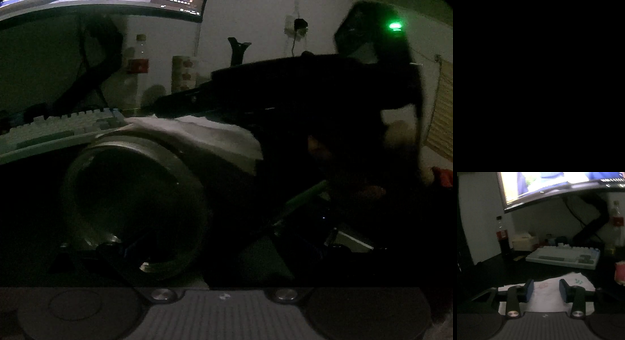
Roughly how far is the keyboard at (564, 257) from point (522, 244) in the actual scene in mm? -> 332 millimetres.
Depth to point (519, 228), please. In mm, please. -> 861 millimetres.
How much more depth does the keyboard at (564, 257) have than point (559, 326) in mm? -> 375 millimetres.
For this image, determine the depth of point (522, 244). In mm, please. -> 671 millimetres.
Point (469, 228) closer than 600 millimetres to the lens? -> Nope.
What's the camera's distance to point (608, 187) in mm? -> 245 millimetres.
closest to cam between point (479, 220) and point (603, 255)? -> Point (603, 255).
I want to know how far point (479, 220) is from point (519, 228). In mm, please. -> 692 millimetres.
